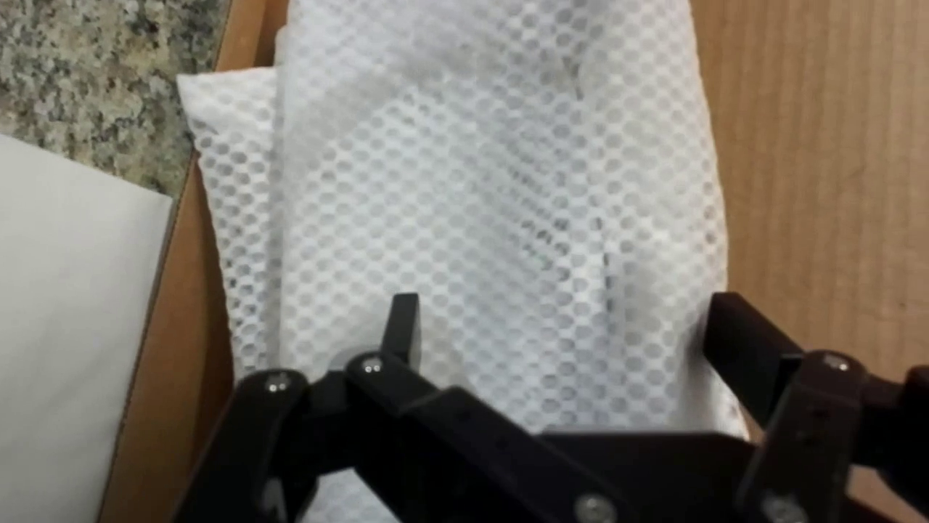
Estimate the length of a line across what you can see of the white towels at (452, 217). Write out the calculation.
Real size: about 15.9 cm
Opposite edges: (213, 217), (723, 217)
Size in pixels = 723 - 213 = 510 px
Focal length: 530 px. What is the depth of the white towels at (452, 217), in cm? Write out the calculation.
Distance = focal length * real size / size in pixels = 530 * 15.9 / 510 = 16.5 cm
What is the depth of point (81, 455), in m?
0.149
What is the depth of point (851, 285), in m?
0.167
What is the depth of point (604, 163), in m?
0.157
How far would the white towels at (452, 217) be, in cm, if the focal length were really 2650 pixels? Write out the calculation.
Distance = focal length * real size / size in pixels = 2650 * 15.9 / 510 = 82.6 cm
